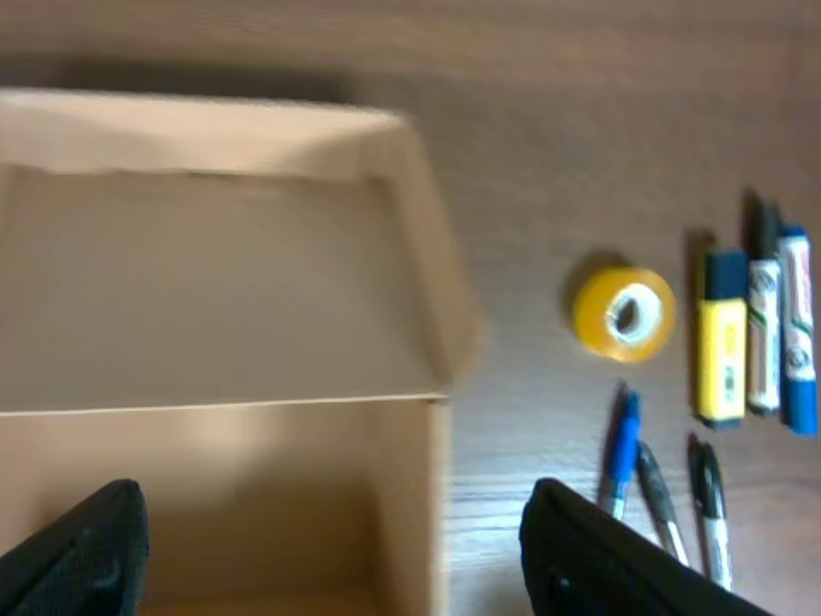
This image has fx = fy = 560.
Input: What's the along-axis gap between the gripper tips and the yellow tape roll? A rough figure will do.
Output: 233 mm
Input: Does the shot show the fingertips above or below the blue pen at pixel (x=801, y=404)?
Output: Below
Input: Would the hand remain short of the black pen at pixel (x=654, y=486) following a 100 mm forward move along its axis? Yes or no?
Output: Yes
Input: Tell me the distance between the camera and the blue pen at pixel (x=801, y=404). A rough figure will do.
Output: 365 mm
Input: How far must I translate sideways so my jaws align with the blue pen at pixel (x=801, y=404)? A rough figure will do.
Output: 303 mm to the right
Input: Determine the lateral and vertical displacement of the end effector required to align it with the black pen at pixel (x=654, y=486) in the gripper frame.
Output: 200 mm to the right, 189 mm down
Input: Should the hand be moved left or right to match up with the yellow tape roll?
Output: Right
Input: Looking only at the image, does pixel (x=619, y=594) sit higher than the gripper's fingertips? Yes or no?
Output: No
